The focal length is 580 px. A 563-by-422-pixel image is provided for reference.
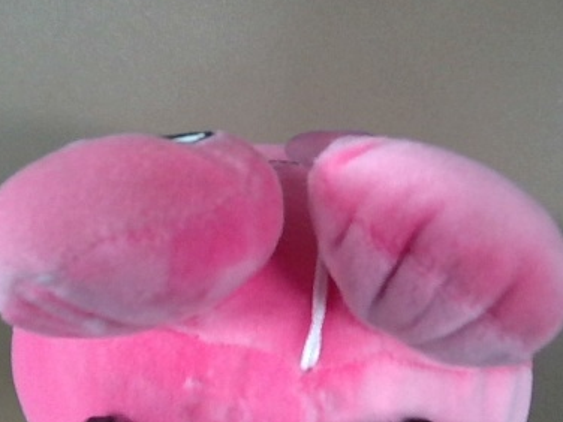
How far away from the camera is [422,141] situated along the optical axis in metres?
0.262

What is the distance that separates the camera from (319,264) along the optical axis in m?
0.154

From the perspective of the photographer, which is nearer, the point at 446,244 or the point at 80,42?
the point at 446,244

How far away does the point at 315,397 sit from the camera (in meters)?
0.148

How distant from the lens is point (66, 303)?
0.118m

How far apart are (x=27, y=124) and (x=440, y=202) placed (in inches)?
8.57

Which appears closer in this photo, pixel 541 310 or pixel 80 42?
pixel 541 310

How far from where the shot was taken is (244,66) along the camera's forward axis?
264 millimetres

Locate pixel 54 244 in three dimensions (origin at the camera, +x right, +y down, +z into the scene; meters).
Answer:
(-0.046, 0.007, 0.118)

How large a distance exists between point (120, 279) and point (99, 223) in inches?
0.49

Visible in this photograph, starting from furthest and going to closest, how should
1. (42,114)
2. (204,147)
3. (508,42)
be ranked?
(42,114) > (508,42) > (204,147)

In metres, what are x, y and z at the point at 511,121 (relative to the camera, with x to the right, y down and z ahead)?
(0.104, -0.040, 0.258)

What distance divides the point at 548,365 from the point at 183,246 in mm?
223

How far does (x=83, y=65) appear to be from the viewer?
26.9 centimetres

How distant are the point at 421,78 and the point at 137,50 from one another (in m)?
0.129

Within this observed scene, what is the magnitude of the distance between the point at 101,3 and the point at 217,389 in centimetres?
19.1

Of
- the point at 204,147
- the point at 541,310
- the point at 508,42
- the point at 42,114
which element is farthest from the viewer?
the point at 42,114

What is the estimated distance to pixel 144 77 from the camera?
26.8 centimetres

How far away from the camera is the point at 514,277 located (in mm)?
121

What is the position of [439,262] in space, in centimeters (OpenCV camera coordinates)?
(3.3, 1.1, 12.0)

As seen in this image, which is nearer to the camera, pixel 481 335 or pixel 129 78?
pixel 481 335

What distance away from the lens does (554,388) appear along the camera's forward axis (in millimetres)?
275

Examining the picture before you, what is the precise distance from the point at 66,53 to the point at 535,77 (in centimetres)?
21.1
